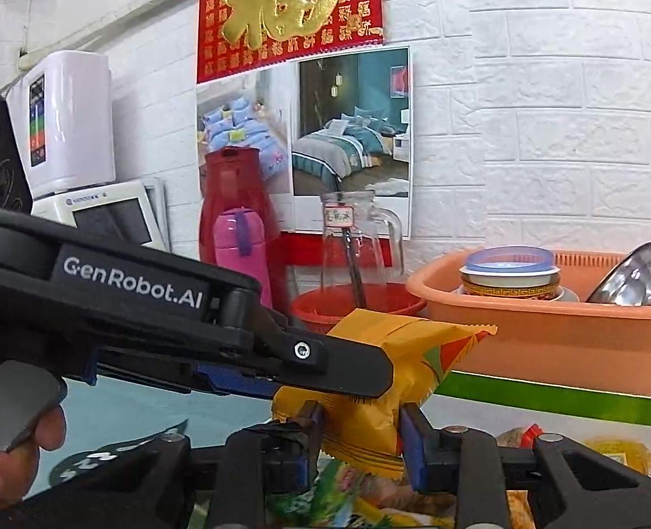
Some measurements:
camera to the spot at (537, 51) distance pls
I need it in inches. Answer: 19.3 in.
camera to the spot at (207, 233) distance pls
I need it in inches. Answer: 25.0 in.
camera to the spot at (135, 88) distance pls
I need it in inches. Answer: 32.4 in.
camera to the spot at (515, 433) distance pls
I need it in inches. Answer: 10.1 in.
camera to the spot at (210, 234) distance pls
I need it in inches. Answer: 24.8 in.
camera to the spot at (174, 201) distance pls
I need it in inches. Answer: 32.6 in.
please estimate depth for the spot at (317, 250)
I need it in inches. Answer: I'd estimate 26.7 in.
